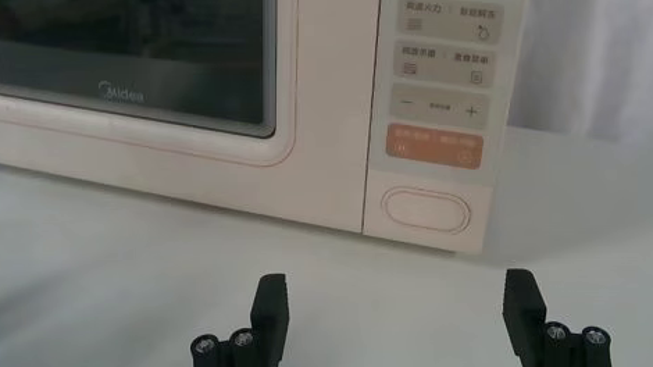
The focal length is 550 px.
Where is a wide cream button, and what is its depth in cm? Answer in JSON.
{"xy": [427, 209], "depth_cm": 35.6}
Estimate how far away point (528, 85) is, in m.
0.667
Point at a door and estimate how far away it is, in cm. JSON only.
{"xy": [331, 20], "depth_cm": 32.3}
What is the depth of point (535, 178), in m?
0.490
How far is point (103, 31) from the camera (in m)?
0.363
